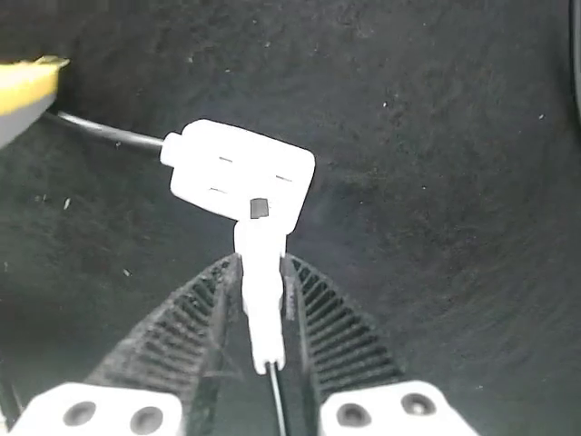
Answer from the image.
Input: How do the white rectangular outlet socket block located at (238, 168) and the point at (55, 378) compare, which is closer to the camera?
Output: the white rectangular outlet socket block located at (238, 168)
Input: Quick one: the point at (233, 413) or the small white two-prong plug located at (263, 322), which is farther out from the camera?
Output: the point at (233, 413)
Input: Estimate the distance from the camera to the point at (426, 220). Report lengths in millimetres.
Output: 169 millimeters
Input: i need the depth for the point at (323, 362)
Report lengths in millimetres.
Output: 87 millimeters
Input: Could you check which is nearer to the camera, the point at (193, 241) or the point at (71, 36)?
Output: the point at (71, 36)
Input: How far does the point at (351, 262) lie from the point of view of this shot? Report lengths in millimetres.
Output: 178 millimeters
